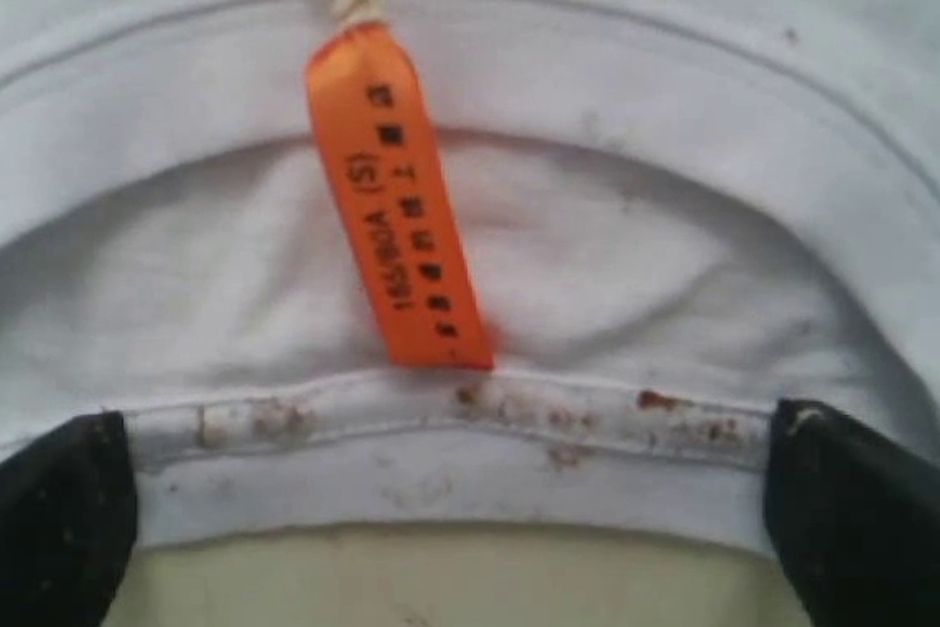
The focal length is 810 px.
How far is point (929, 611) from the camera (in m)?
0.084
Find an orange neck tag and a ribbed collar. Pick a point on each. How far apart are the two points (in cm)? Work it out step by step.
Orange neck tag: pixel (397, 196), depth ~ 9.4 cm
Ribbed collar: pixel (460, 455), depth ~ 12.1 cm
Difference in the image plane ~ 3.7 cm
Depth difference = 12.1 - 9.4 = 2.7 cm
Straight-line distance = sqrt(difference in the image plane**2 + depth difference**2) = sqrt(3.7**2 + 2.7**2) = 4.6 cm
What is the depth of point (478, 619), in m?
0.135
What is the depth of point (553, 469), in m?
0.122
